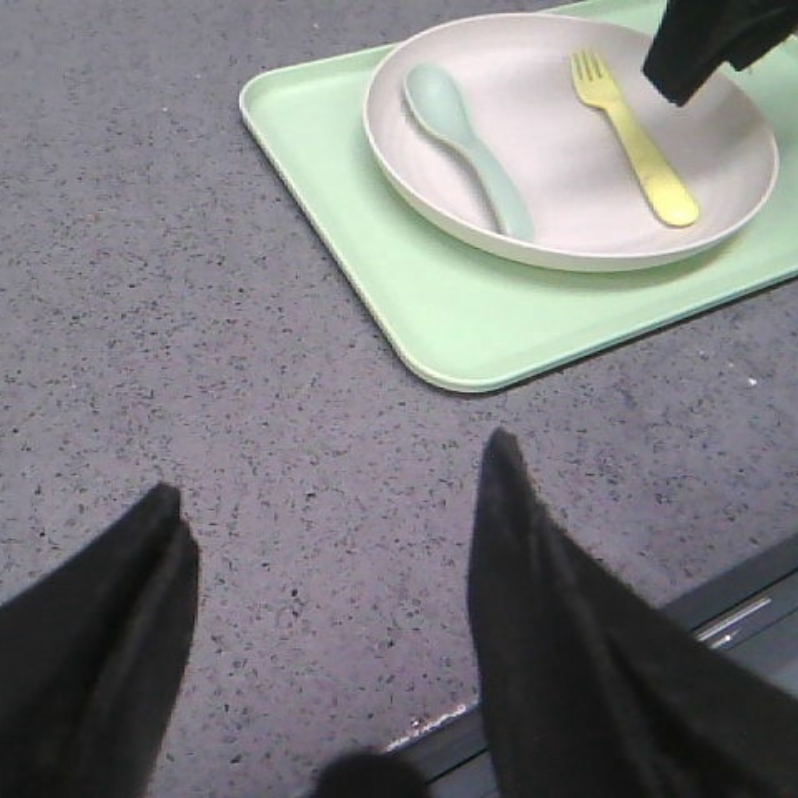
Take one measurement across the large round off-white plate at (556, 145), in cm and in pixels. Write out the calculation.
Real span: about 21.7 cm
Edge pixels: (365, 112), (775, 175)
Span in pixels = sqrt((775 - 365)^2 + (175 - 112)^2) = 415 px
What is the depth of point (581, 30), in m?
0.517
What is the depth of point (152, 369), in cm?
36.6
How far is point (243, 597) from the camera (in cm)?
30.0
